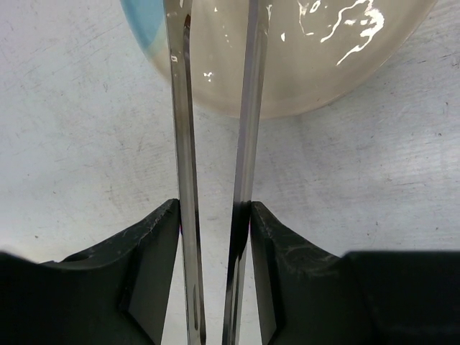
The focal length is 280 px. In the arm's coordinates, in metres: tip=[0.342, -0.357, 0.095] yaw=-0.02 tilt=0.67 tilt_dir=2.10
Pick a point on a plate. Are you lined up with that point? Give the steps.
Plate: at (328, 44)
Going straight down, the gripper lands at: (258, 165)
Gap right in the picture ≈ 0.043 m
Gap up in the picture ≈ 0.083 m
Picture right, in the arm's axes = (cos(yaw), sin(yaw)) = (cos(-0.02), sin(-0.02)) = (1.000, -0.020)
Picture up, in the arm's axes = (-sin(yaw), cos(yaw)) = (0.020, 1.000)
Move = gap right · picture right + gap up · picture up = 0.043 · (1.000, -0.020) + 0.083 · (0.020, 1.000) = (0.045, 0.082) m
Target = tip + move = (0.342, -0.357) + (0.045, 0.082) = (0.387, -0.275) m
Length of the move = √(0.045² + 0.082²) = 0.094 m
Lined up (within 0.02 m)? 0.094 ≥ 0.02, so no
